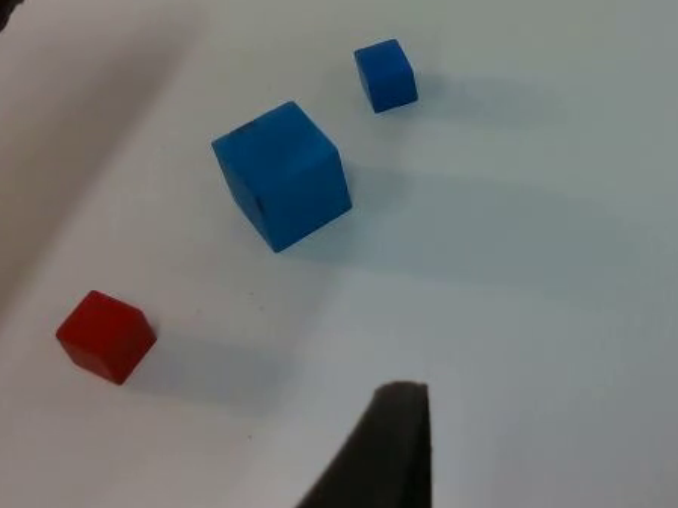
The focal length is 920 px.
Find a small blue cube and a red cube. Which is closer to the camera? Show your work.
Small blue cube: at (384, 74), depth ≈ 54.5 cm
Red cube: at (103, 336), depth ≈ 43.6 cm
Comparison: 43.6 < 54.5
Answer: red cube
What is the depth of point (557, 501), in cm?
39.7
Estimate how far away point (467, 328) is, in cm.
45.7
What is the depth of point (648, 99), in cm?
55.5
